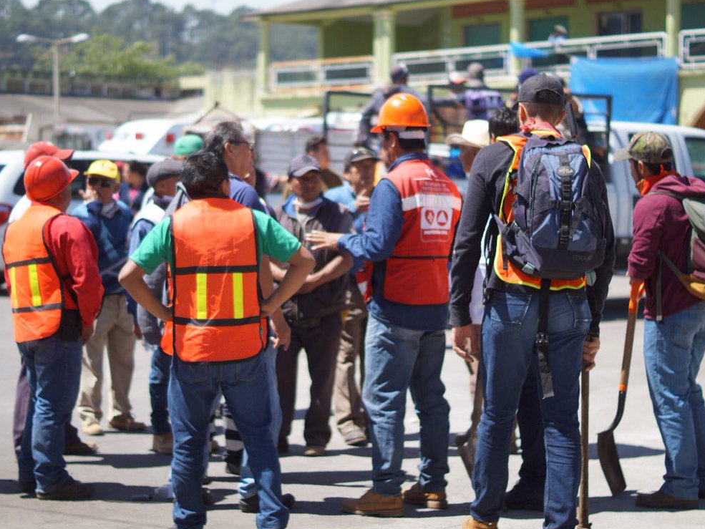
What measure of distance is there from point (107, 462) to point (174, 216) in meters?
2.68

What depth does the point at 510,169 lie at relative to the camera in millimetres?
4911

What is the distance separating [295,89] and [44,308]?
3572cm

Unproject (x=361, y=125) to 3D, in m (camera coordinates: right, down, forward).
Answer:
(0.10, -1.62, 12.60)

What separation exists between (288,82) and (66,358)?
35960 mm

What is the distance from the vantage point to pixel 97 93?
223 ft

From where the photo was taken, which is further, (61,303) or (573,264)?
(61,303)

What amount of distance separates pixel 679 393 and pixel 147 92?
67.1m

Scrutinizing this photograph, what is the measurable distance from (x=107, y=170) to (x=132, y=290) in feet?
10.2

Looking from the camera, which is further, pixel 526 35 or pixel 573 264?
pixel 526 35

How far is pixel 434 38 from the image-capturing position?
4038cm

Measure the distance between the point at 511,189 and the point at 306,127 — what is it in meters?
13.9

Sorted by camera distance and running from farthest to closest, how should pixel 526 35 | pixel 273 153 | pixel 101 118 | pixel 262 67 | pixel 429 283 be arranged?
pixel 101 118 > pixel 262 67 > pixel 526 35 > pixel 273 153 > pixel 429 283

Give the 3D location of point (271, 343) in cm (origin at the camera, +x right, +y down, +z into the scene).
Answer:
(-45, 43, 595)

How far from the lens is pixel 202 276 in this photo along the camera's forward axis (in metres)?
5.08

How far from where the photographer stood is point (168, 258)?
512cm

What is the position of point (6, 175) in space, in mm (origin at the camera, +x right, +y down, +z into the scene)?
(-4807, -1244, 14993)

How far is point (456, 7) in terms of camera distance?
1520 inches

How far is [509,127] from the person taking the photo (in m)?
6.34

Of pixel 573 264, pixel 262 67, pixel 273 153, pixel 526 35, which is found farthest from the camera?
pixel 262 67

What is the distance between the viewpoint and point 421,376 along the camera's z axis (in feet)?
19.8

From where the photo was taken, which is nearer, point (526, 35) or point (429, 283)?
point (429, 283)

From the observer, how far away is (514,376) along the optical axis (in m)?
4.93
